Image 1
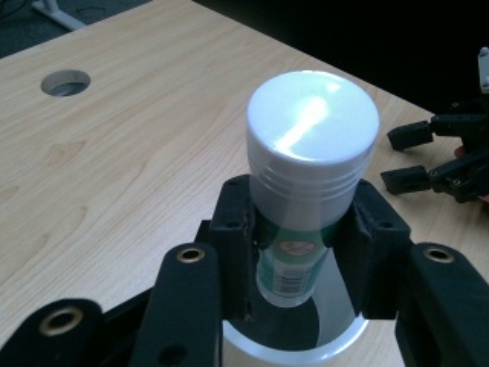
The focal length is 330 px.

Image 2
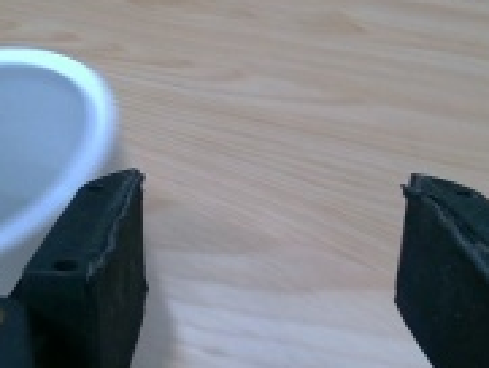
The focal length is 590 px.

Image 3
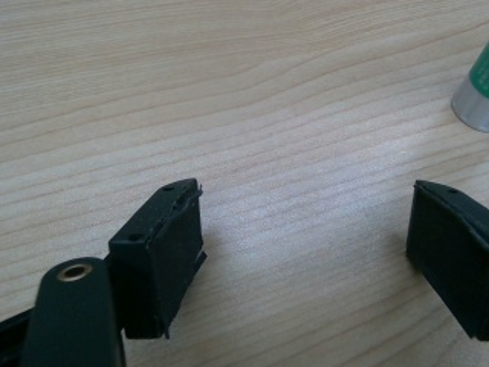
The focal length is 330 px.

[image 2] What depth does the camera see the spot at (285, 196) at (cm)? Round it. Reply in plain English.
The spot at (285, 196) has a depth from the camera of 25 cm.
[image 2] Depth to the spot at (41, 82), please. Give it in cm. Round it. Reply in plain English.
The picture puts the spot at (41, 82) at a depth of 17 cm.
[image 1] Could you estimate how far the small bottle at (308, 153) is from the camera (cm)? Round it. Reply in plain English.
Relative to the camera, the small bottle at (308, 153) sits at a depth of 7 cm.
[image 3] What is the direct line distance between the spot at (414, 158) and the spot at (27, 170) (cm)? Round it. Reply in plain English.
The distance separating the spot at (414, 158) and the spot at (27, 170) is roughly 14 cm.
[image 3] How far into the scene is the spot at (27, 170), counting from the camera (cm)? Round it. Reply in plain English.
The distance between the lens and the spot at (27, 170) is 13 cm.
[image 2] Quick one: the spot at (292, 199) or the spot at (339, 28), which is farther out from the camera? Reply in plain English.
Between the spot at (339, 28) and the spot at (292, 199), the object deeper in the scene is the spot at (339, 28).
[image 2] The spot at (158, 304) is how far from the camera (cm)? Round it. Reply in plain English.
The camera is separated from the spot at (158, 304) by 22 cm.
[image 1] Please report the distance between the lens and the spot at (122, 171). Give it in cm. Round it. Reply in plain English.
From where the picture was taken, the spot at (122, 171) is about 30 cm away.
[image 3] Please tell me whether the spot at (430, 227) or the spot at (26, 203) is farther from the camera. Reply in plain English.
In terms of distance to the camera, between the spot at (430, 227) and the spot at (26, 203) the larger belongs to the spot at (26, 203).
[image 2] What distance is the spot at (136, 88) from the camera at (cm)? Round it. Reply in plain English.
Measured from the camera, the spot at (136, 88) is 32 cm away.
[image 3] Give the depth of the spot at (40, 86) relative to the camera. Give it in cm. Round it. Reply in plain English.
The picture puts the spot at (40, 86) at a depth of 15 cm.
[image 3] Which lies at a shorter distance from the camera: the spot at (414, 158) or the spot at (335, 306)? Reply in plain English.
Comparing how far the spot at (414, 158) and the spot at (335, 306) are from the camera, the nearer is the spot at (335, 306).
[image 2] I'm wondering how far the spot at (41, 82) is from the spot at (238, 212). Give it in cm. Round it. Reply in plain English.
As the crow flies, the spot at (238, 212) to the spot at (41, 82) is 10 cm.
